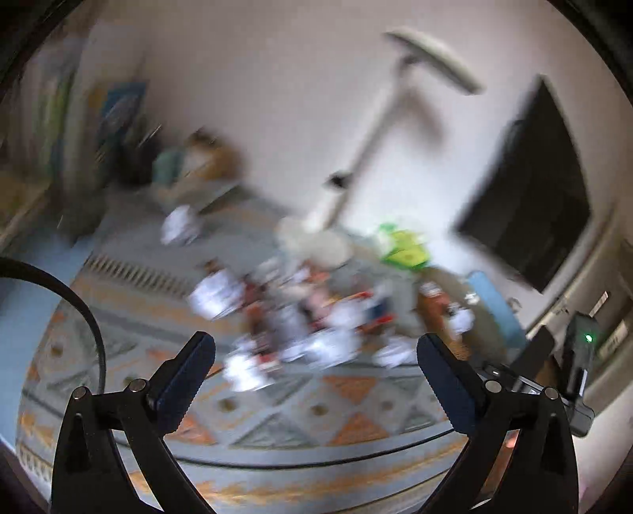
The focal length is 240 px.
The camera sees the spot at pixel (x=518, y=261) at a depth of 62.7 cm.
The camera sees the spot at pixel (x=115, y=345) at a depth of 17.5 cm.
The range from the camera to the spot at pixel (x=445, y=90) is 38.2 cm.
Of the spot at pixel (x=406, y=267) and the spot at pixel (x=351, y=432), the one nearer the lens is the spot at pixel (x=351, y=432).
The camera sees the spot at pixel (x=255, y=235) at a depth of 42.0 cm.
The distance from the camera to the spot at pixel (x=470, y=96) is 38.4 cm.
